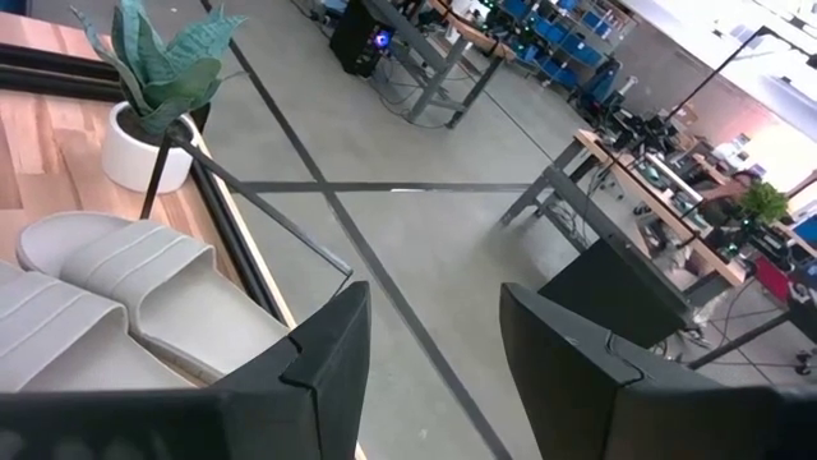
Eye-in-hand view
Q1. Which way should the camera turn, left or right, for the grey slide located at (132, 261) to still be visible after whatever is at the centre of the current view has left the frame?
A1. left

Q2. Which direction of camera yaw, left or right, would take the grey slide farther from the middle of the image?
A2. right

